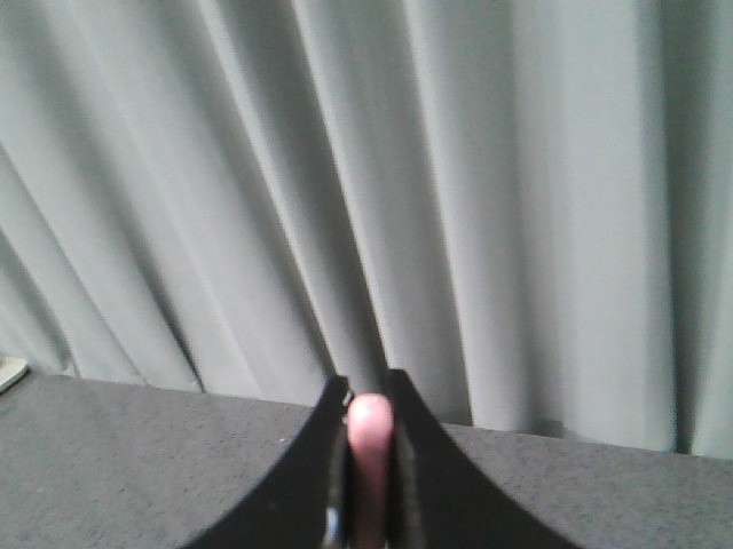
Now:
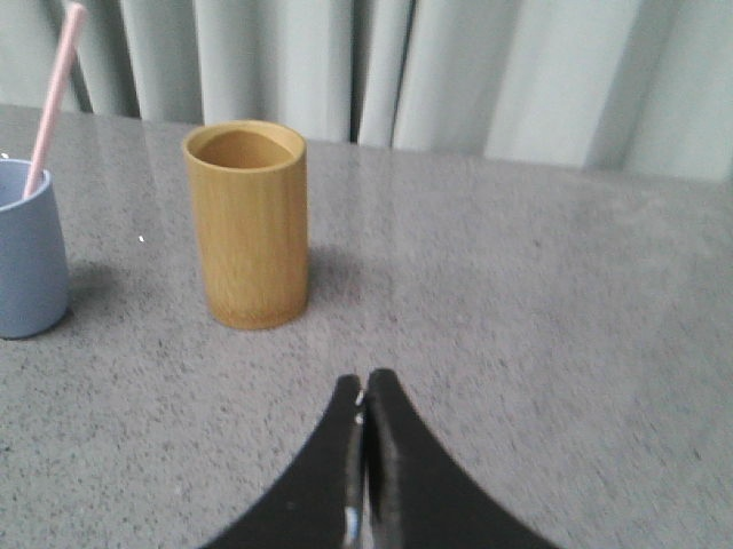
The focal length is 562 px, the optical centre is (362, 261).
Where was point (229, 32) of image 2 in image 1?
[497, 330]
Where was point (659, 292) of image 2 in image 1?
out of view
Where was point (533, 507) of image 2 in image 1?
out of view
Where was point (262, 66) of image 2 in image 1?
[538, 354]
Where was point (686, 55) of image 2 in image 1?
out of view
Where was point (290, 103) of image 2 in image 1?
[580, 396]
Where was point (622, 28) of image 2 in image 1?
out of view
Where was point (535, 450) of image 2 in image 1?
out of view
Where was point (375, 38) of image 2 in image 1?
[712, 331]
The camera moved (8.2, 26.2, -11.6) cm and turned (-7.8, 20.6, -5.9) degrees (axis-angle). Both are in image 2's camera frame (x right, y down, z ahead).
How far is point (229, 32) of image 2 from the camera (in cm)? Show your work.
Same point in image 1: (497, 330)
Lens distortion: small
Corrected for the turn = (497, 330) rotated by (7.8, -20.6, 5.9) degrees = (288, 255)
Disparity in y = 255 - 32 = 223 px
Pixels from centre = 255 - 261 = -6 px
Depth = (focal length * move down - pixels from centre * move ahead) / disparity = (562 * 26.2 - (-6) * (-11.6)) / 223 = (14724.4 - 69.6) / 223 = 14654.8 / 223 = 65.7 cm
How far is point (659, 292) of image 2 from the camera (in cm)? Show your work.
Same point in image 1: out of view, so can't triangulate
Depth ~ 48.6 cm
